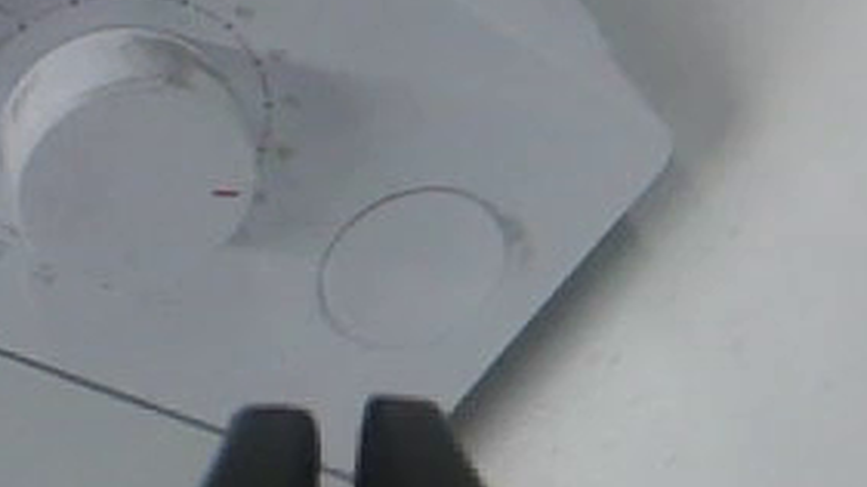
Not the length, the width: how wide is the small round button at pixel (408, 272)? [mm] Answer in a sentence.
It measures about 34 mm.
